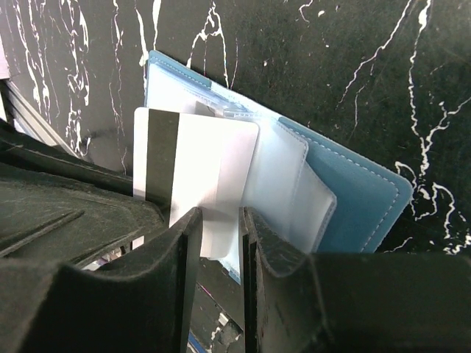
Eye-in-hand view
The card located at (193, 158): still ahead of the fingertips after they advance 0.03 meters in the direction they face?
No.
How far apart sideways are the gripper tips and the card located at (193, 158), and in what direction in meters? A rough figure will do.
Left: 0.01 meters.
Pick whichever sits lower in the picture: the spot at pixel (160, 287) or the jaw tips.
The spot at pixel (160, 287).
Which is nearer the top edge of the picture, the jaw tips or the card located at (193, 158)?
The card located at (193, 158).
